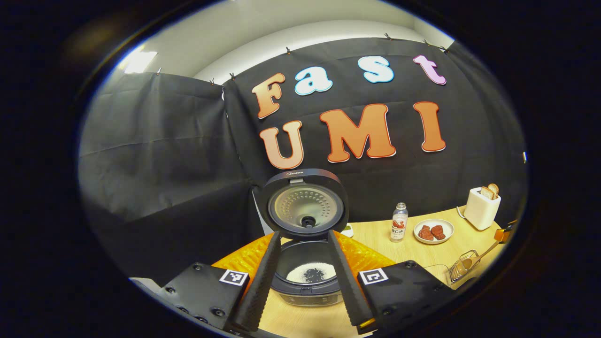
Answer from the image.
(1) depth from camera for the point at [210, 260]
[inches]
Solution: Approx. 24.3 in
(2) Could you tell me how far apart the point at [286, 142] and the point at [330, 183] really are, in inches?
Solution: Approx. 24.0 in
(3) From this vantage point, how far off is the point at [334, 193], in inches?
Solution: Approx. 13.4 in
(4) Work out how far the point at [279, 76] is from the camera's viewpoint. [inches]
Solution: Approx. 31.6 in
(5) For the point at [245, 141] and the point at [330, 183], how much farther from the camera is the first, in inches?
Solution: Approx. 27.5 in
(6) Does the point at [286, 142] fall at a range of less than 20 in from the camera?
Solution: No
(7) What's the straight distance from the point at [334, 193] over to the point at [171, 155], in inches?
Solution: Approx. 32.7 in
